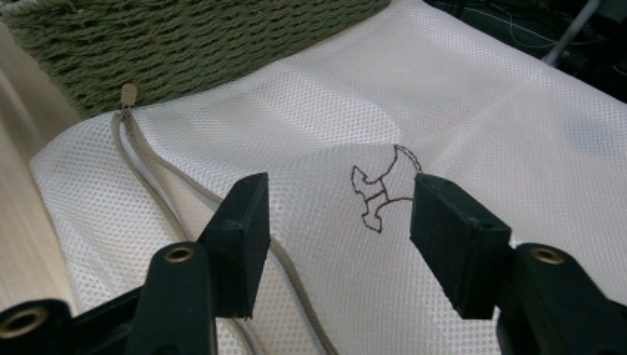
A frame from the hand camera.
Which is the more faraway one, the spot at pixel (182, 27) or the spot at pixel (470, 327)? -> the spot at pixel (182, 27)
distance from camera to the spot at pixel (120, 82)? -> approximately 24.1 cm
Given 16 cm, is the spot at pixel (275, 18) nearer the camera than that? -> no
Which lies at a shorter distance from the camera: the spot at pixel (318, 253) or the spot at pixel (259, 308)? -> the spot at pixel (318, 253)
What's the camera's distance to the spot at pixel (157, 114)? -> approximately 26.7 cm
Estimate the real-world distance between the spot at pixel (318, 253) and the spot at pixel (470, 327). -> approximately 11.1 cm
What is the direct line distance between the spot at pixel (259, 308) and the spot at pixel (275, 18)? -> approximately 25.3 cm
